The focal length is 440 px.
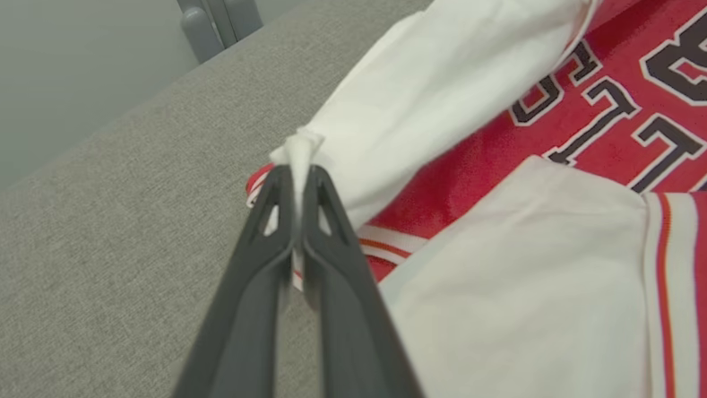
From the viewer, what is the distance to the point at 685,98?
0.24m

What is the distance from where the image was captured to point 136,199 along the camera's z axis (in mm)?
243

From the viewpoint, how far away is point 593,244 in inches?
8.62

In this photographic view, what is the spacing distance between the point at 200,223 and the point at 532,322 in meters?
0.16

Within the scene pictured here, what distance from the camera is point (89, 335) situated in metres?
0.20

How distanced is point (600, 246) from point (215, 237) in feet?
0.60

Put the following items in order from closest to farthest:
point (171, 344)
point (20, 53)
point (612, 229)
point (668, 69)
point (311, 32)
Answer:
point (171, 344)
point (612, 229)
point (668, 69)
point (311, 32)
point (20, 53)

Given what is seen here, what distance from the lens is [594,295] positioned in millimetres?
209

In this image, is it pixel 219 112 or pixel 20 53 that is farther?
pixel 20 53

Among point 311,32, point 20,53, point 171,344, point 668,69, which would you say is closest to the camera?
point 171,344

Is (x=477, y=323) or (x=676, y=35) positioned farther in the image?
(x=676, y=35)

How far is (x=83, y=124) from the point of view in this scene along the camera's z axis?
0.54 meters

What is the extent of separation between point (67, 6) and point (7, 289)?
0.36 metres

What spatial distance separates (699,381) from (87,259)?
11.27 inches

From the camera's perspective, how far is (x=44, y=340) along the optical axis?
202mm

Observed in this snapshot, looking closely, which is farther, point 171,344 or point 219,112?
point 219,112

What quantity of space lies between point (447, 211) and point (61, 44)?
1.591 feet

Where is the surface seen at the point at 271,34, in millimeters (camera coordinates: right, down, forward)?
(-62, -127, 321)

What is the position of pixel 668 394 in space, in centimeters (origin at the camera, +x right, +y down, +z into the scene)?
(12.4, 7.7, 19.7)

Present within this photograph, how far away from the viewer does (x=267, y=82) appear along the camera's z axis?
289 mm

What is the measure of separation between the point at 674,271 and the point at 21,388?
11.85 inches

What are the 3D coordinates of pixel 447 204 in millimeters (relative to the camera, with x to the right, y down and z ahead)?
(45, 2, 224)

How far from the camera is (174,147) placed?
0.26 meters
